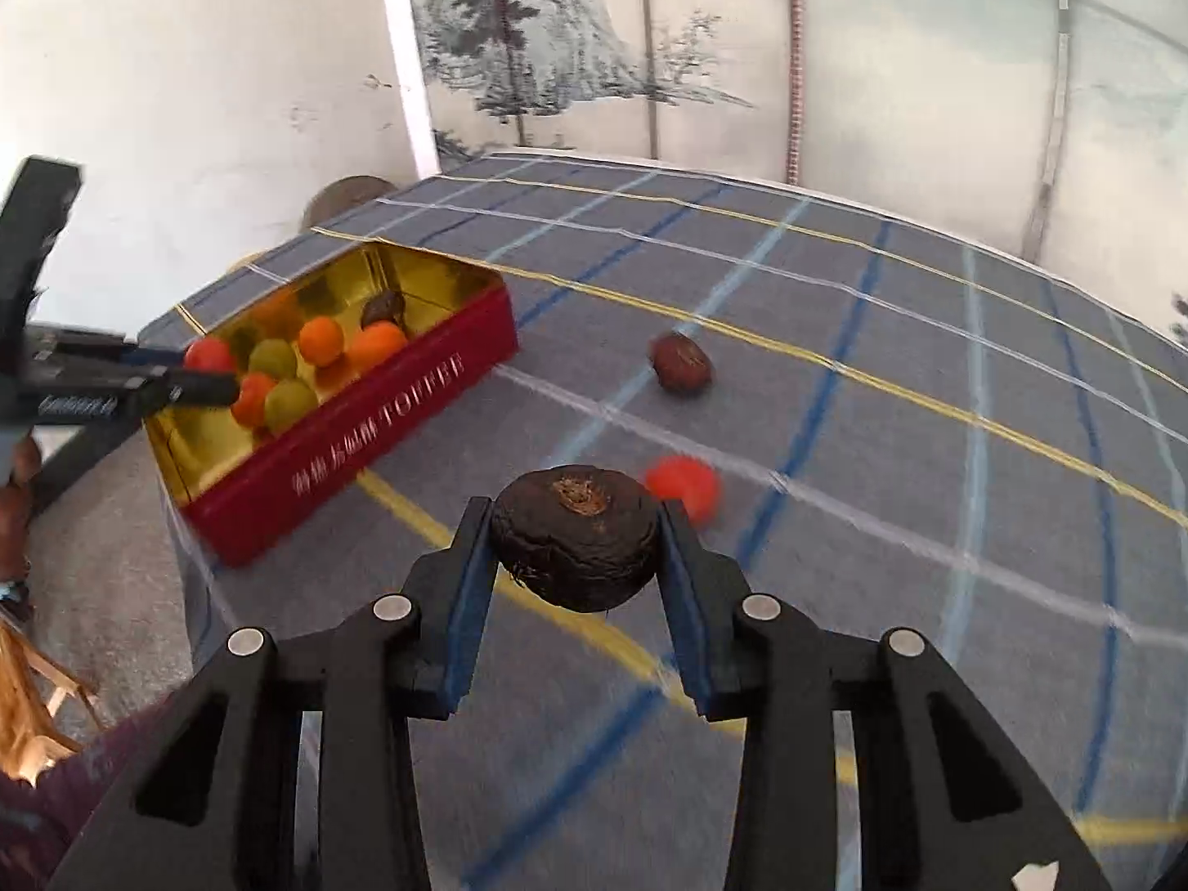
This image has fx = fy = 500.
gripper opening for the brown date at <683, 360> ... 3 cm
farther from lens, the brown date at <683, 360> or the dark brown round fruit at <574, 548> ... the brown date
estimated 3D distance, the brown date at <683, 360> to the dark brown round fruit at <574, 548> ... 19 cm
